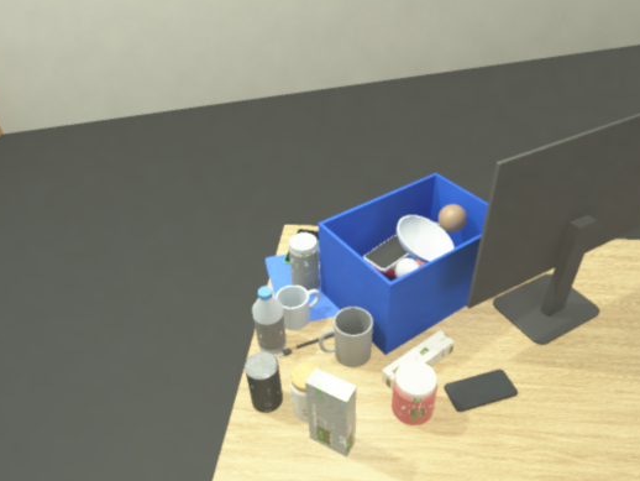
Query: Compared with the spot at <393, 276>, is the can near <263, 381> closer to the camera? Reply YES or NO.
Result: YES
Query: How far away does the box near <421, 353> sit from the point where this was shot in cm?
Result: 110.2
Query: The spot at <589, 359> or the spot at <119, 362>: which one is farther away from the camera?
Result: spot at <119, 362>
